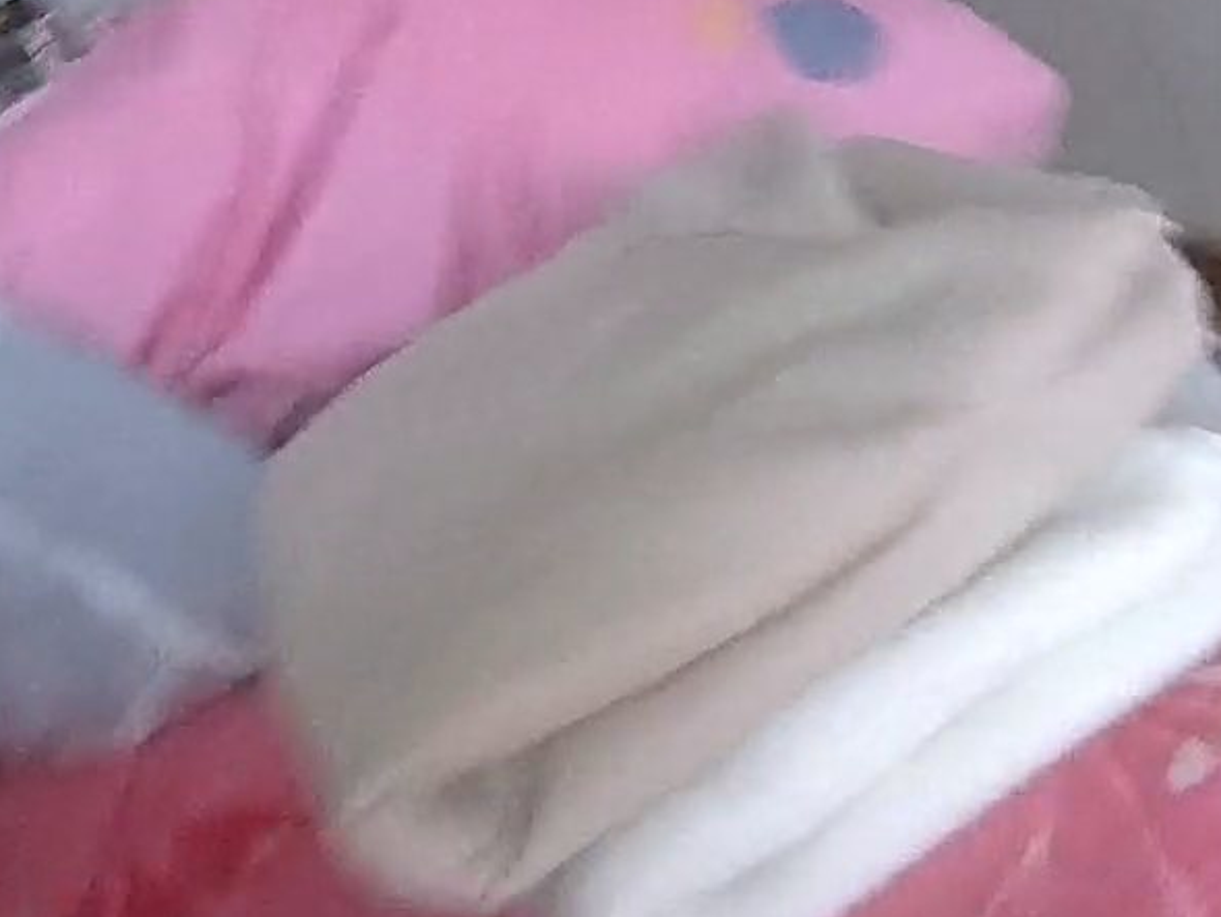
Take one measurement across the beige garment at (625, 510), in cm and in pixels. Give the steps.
True size ≈ 22.5 cm
Endpoints: (300, 736), (1098, 184)
Size in pixels = √((1098 - 300)² + (736 - 184)²) = 970 px
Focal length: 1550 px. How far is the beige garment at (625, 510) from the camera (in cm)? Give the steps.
Depth = focal length · true size / size in pixels = 1550 · 22.5 / 970 = 36.0 cm
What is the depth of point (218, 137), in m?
0.598
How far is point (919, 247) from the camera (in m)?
0.357
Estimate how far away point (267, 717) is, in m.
0.598
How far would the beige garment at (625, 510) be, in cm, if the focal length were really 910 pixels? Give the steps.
Depth = focal length · true size / size in pixels = 910 · 22.5 / 970 = 21.1 cm
